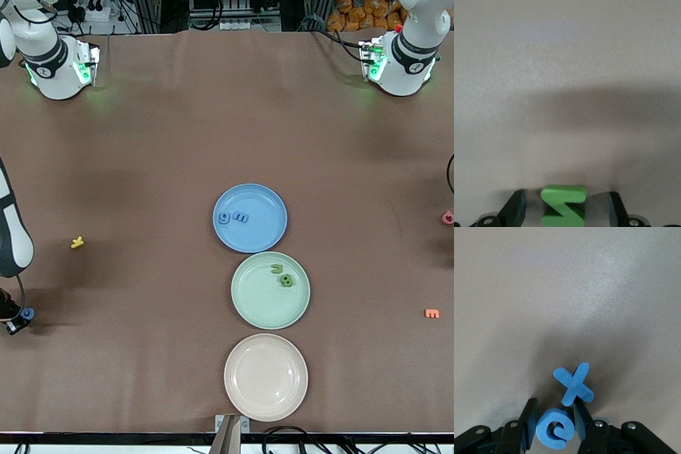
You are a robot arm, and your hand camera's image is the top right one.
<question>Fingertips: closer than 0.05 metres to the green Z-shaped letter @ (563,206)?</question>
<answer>Yes.</answer>
